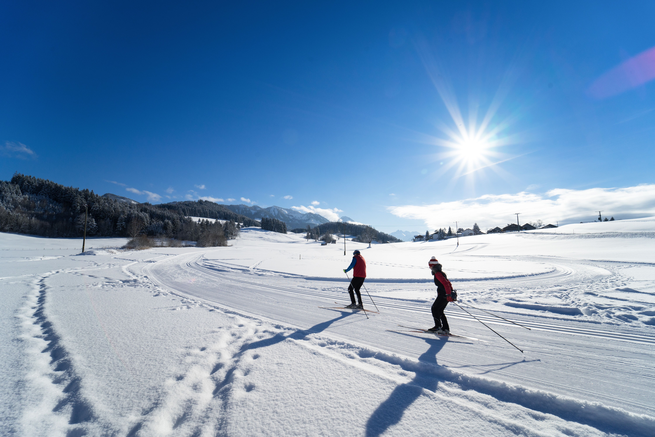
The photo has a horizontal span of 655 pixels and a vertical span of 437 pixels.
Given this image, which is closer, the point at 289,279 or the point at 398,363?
the point at 398,363

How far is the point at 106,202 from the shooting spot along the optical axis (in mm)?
67750

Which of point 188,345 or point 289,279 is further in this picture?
point 289,279

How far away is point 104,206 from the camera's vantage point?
6581cm

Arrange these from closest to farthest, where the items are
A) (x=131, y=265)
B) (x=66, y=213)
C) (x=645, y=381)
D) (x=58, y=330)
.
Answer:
(x=645, y=381) → (x=58, y=330) → (x=131, y=265) → (x=66, y=213)

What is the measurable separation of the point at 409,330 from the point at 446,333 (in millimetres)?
782

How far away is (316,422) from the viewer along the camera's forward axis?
2.58m

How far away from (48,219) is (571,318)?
96.9 meters

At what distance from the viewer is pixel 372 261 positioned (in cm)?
2234

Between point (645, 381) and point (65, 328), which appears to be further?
point (65, 328)

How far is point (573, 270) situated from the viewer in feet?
46.8

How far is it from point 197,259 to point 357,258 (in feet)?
67.4

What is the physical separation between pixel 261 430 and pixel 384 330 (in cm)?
354

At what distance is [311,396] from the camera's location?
9.78 ft

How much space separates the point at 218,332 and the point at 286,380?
2.41 m

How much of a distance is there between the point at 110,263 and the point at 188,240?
58.3 metres

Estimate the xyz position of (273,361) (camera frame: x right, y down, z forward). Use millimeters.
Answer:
(-901, 2412, 3840)

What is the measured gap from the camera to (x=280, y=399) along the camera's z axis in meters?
2.94

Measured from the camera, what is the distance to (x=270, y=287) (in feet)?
32.0

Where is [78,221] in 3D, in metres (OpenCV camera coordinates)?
(-64.81, 0.75, 59.44)

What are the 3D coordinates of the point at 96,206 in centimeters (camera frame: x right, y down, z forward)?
(-6581, -347, 6500)

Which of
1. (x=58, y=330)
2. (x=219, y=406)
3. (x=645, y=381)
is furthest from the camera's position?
(x=58, y=330)

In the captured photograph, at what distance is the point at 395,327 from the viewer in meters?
5.52
